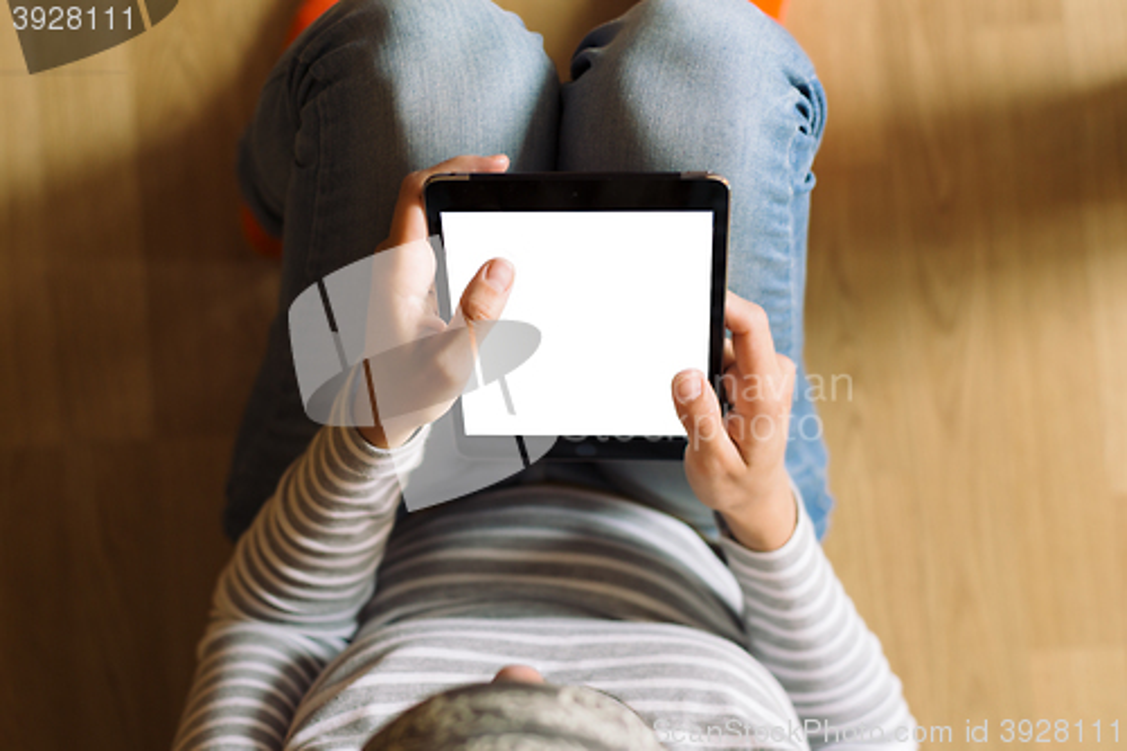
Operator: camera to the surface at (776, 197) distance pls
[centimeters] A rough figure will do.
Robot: 50 cm
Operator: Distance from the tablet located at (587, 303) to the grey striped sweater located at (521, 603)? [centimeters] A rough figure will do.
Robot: 15 cm
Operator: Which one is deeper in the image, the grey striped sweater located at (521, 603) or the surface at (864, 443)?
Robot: the surface at (864, 443)
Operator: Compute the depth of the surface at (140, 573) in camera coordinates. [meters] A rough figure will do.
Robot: 0.64 m
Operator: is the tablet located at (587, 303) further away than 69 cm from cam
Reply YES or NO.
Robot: NO
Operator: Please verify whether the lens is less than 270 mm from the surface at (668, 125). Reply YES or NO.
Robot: NO
